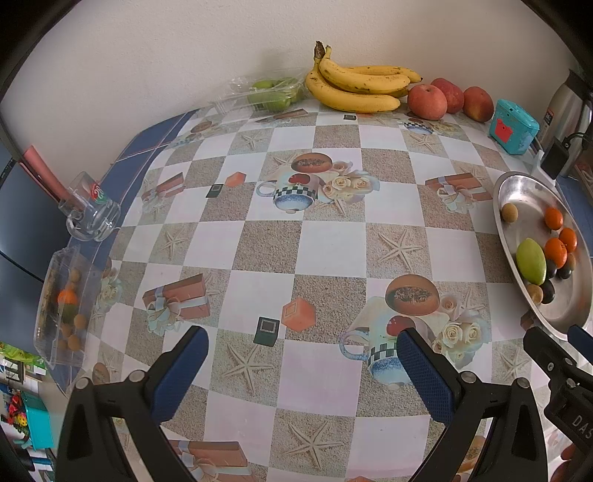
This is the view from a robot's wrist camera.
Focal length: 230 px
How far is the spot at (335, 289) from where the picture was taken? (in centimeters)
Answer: 20.3 centimeters
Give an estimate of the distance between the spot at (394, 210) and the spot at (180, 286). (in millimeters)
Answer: 252 millimeters
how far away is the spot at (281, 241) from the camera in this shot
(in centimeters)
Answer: 23.4 centimeters
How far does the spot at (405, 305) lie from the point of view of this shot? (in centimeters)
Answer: 18.5 centimeters
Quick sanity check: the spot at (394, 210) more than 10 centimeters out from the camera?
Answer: yes
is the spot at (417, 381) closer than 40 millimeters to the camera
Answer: no
